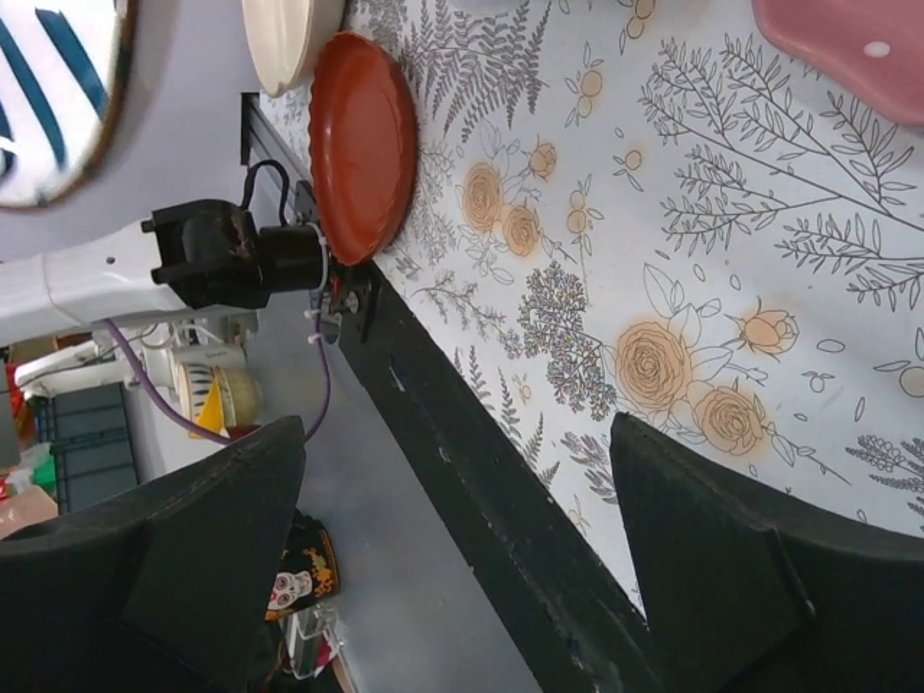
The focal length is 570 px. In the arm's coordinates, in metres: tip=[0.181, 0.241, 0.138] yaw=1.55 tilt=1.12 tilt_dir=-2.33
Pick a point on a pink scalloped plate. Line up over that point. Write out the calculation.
Pink scalloped plate: pixel (861, 42)
Going straight down, the gripper lands at: (735, 364)
Offset right in the image ≈ 0.038 m
Offset up in the image ≈ 0.100 m
Image right, in the arm's axes = (cos(yaw), sin(yaw)) = (cos(1.55), sin(1.55)) = (0.021, 1.000)
Image up, in the arm's axes = (-sin(yaw), cos(yaw)) = (-1.000, 0.021)
Move = offset right × image right + offset up × image up = 0.038 × (0.021, 1.000) + 0.100 × (-1.000, 0.021) = (-0.099, 0.040) m
New position = tip + move = (0.181, 0.241) + (-0.099, 0.040) = (0.082, 0.281) m
Length of the move = √((-0.099)² + 0.040²) = 0.107 m
Lined up before the move (within 0.02 m)? 0.107 ≥ 0.02, so no
